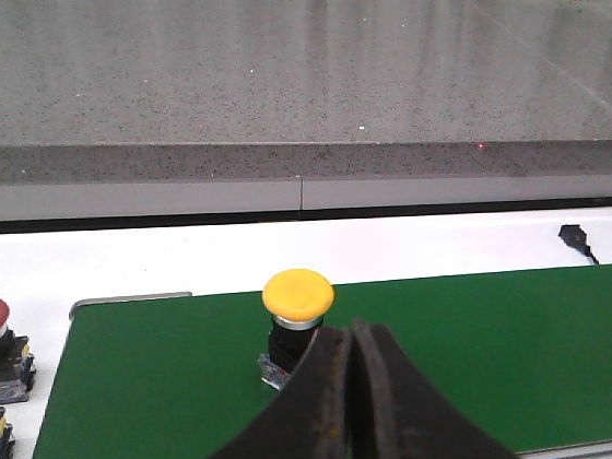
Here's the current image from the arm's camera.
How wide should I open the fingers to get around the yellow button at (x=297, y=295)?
0.04 meters.

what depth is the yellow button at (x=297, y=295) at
0.30 meters.

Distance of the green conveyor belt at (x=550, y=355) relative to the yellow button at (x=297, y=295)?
0.19 meters.

